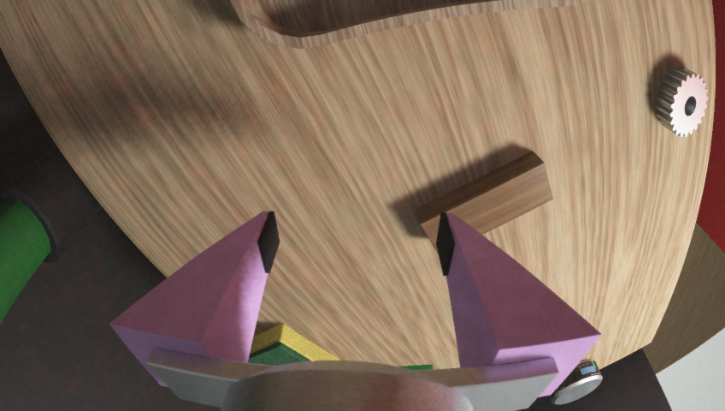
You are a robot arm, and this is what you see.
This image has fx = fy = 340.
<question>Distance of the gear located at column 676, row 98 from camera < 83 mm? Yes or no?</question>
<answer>No</answer>
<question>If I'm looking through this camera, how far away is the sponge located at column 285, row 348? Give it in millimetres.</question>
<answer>273 mm</answer>
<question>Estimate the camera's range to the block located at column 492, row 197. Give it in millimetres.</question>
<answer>197 mm</answer>
